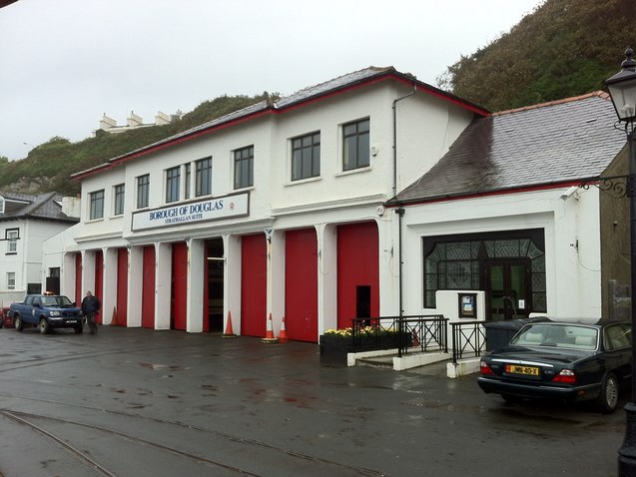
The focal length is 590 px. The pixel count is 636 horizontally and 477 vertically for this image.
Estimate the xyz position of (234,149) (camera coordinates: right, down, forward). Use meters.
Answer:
(-3.29, -3.50, 23.24)

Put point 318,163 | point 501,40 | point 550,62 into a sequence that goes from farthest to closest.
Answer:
point 501,40 → point 550,62 → point 318,163

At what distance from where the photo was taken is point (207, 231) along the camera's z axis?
24.3 m

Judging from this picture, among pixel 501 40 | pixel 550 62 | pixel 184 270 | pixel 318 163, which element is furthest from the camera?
pixel 501 40

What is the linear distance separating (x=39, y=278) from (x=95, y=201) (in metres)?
12.0

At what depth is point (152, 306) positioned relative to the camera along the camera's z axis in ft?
95.1

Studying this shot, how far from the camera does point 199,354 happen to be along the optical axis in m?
17.6

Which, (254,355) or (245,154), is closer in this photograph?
(254,355)

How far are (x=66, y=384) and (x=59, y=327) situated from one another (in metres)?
14.3

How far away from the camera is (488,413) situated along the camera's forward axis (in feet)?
30.2

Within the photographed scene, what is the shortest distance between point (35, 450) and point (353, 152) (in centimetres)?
1400

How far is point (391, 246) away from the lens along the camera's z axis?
17.5 m

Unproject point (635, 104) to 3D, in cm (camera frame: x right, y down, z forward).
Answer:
(352, -149, 656)

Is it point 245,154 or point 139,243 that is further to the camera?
point 139,243

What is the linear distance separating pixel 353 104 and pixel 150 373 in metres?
10.4

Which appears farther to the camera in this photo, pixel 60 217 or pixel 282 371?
pixel 60 217

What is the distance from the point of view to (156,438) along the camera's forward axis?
7.60 meters

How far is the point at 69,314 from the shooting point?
82.6ft

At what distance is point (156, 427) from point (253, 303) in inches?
581

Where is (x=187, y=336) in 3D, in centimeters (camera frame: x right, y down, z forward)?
(-523, 393, 2369)

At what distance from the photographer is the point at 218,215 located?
76.8 feet

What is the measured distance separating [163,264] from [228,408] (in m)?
18.9

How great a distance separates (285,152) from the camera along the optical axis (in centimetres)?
2134
